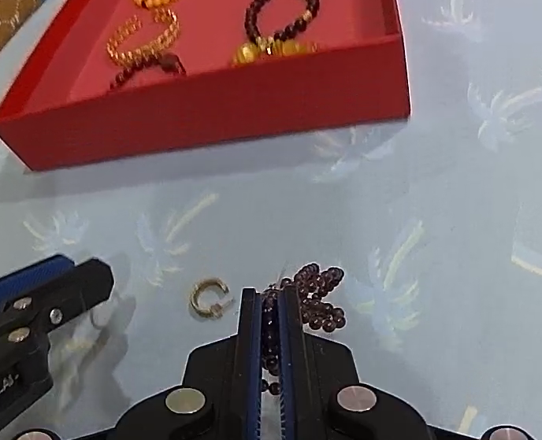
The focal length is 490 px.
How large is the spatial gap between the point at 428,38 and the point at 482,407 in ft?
0.671

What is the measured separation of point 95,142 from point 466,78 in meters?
0.209

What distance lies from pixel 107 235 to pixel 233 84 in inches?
4.09

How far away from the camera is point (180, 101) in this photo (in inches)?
9.17

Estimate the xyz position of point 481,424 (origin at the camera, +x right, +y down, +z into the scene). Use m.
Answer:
(0.075, 0.074, 0.152)

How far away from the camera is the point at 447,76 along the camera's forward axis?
0.795 feet

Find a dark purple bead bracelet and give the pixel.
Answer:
(314, 304)

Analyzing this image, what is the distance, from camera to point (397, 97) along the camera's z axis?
220mm

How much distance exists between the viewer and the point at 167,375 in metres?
0.199

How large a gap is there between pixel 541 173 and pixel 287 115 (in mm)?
126

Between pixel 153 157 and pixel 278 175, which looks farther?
pixel 153 157

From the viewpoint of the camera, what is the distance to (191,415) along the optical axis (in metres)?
0.077

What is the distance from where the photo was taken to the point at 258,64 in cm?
21.0

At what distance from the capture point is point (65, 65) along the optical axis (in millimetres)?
331

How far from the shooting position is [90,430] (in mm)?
192

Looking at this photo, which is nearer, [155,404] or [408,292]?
[155,404]

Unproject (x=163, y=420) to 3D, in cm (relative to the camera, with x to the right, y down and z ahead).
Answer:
(-1.8, 3.4, 7.6)
